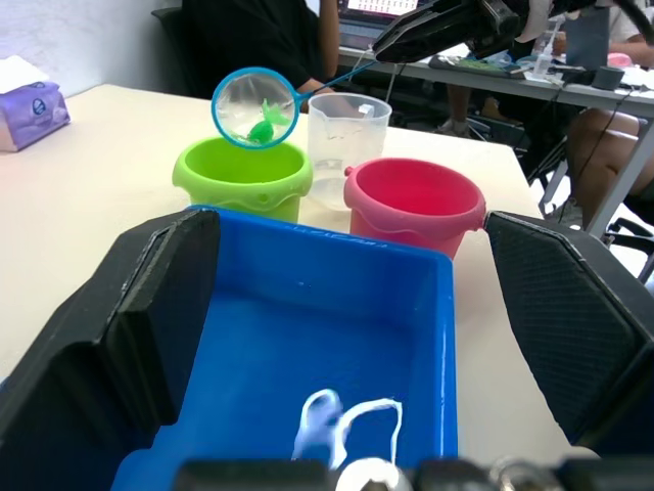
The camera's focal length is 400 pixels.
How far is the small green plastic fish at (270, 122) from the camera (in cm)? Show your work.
Actual size ~ 3.5 cm
Edges: (261, 144), (278, 108)
Size in pixels = sqrt((278 - 261)**2 + (144 - 108)**2) = 40 px
Distance = focal length * actual size / size in pixels = 400 * 3.5 / 40 = 35.0 cm
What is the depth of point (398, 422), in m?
0.226
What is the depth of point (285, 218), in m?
0.323
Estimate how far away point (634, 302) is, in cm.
5.8
